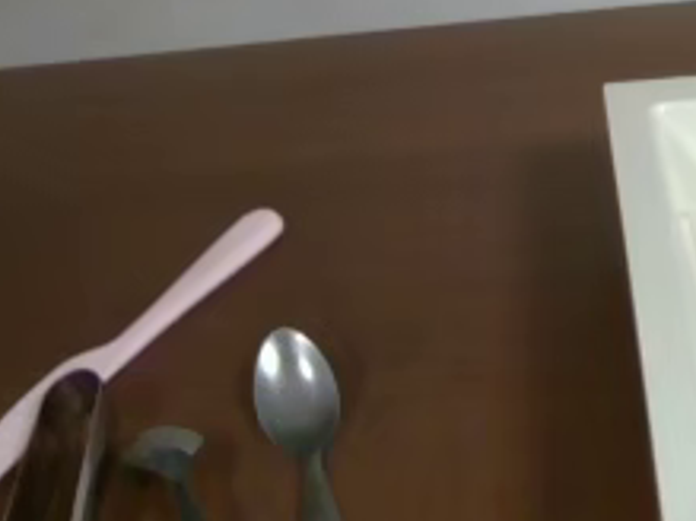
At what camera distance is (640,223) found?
330 mm

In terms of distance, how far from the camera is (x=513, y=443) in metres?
0.331

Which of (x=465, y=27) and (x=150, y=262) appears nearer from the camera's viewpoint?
(x=150, y=262)

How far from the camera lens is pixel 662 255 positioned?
31.4cm

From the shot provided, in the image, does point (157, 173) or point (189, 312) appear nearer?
point (189, 312)

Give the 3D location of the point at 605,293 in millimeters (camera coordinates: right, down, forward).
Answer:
(97, 13, 381)

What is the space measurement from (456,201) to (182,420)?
15.3cm

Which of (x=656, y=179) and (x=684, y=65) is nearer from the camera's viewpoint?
(x=656, y=179)

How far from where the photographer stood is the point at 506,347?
1.207ft

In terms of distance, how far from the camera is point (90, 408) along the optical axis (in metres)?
0.389

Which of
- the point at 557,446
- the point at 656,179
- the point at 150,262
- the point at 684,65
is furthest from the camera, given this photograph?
the point at 684,65

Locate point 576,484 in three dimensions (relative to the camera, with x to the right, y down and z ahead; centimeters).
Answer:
(7.0, 6.8, 31.2)

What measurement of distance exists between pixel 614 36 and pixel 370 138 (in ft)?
0.513

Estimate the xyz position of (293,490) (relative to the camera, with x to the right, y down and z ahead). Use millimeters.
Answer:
(-16, 72, 336)

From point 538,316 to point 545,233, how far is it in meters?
0.052

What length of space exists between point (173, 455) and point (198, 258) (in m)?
0.120

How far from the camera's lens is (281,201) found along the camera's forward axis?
0.482m

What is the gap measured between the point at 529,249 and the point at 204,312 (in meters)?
0.131

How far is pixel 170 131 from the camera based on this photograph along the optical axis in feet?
1.848

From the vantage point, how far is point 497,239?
1.389 ft

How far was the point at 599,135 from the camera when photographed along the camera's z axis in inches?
18.60

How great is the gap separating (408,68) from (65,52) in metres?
0.232

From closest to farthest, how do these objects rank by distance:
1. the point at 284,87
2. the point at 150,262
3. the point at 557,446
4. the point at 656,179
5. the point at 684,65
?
the point at 557,446 → the point at 656,179 → the point at 150,262 → the point at 684,65 → the point at 284,87
